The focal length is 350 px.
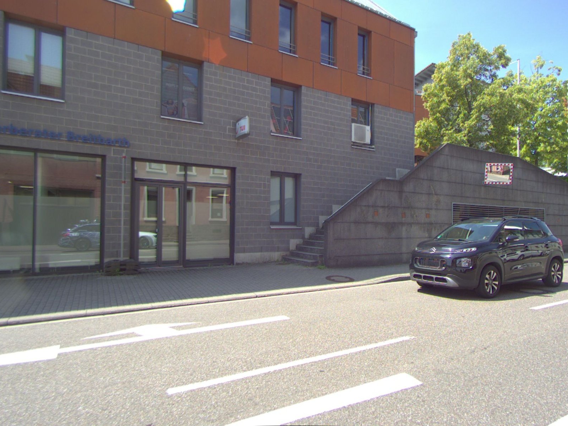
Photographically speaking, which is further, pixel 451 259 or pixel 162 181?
pixel 162 181

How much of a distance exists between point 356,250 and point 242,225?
3.67m

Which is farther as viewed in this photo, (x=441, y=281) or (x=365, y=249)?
(x=365, y=249)

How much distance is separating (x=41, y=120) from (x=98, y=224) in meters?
2.71

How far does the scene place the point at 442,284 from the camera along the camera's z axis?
7764 mm

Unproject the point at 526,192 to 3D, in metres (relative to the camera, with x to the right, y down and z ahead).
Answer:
(11.37, -0.90, 15.83)

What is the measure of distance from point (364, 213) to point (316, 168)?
2.62 m

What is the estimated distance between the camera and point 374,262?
11.1 metres

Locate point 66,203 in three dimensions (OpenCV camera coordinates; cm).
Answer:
(-553, -24, 918)

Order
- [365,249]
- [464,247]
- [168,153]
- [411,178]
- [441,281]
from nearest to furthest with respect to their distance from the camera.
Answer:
[464,247], [441,281], [168,153], [365,249], [411,178]

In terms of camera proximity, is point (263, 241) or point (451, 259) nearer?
point (451, 259)

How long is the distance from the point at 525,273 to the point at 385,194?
482 centimetres

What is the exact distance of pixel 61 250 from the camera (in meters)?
9.18

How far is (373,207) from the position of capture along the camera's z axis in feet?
36.7

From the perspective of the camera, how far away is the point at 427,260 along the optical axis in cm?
772

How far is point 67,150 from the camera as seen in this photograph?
9.25m

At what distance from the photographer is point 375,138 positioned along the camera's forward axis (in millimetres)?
14014

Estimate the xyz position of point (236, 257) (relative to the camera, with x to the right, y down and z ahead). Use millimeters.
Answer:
(-1462, 1344, 11060)

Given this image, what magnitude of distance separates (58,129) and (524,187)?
18044 millimetres

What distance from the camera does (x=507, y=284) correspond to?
6976 mm

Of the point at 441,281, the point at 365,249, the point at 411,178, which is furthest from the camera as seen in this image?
the point at 411,178

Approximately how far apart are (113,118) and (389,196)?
852 cm

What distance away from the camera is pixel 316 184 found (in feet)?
41.2
